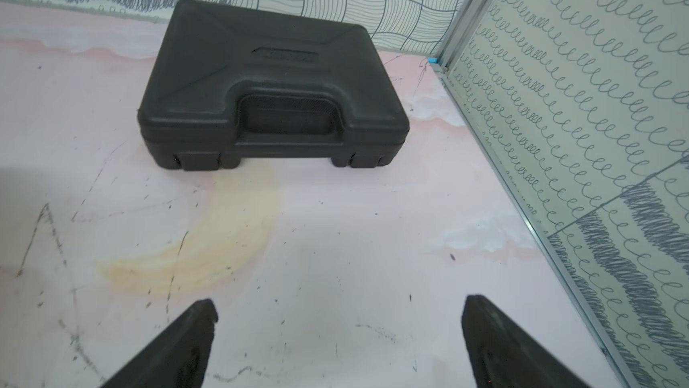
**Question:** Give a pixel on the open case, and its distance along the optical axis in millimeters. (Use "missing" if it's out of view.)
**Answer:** missing

**Question:** Does this frame include the closed black case? (yes/no)
**Answer:** Yes.

